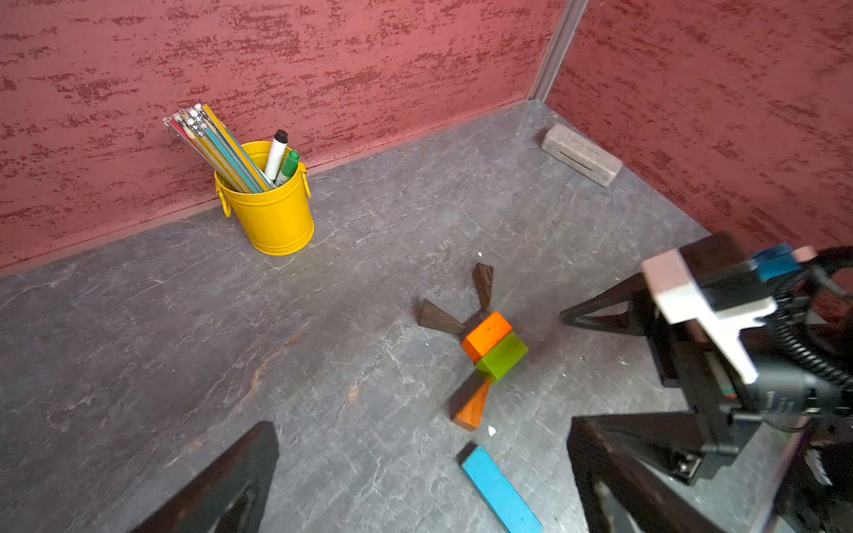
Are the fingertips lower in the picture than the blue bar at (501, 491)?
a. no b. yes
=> a.
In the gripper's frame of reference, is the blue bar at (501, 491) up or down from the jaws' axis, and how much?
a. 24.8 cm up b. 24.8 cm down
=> b.
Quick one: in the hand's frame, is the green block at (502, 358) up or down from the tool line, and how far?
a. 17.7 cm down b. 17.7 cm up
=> a.
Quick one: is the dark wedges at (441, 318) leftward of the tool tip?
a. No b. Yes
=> a.
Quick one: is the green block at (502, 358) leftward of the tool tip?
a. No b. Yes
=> a.
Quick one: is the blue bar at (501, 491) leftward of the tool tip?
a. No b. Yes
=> a.
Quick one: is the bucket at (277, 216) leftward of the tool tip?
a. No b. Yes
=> b.
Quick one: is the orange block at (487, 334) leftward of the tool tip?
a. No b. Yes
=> a.
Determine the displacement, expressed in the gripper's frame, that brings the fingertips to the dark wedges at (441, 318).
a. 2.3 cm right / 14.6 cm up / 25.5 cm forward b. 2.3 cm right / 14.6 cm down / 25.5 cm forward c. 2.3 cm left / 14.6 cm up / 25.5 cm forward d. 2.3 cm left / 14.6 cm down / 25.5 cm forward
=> b.
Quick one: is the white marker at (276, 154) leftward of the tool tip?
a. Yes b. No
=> a.
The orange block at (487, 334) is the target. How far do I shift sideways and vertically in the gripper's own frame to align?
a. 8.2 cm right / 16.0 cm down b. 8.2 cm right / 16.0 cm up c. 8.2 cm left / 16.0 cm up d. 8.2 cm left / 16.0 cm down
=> a.
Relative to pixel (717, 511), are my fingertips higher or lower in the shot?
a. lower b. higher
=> b.
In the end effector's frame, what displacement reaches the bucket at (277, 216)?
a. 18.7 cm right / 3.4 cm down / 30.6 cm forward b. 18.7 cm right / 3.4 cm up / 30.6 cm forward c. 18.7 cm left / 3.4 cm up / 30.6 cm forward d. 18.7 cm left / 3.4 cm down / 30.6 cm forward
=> d.
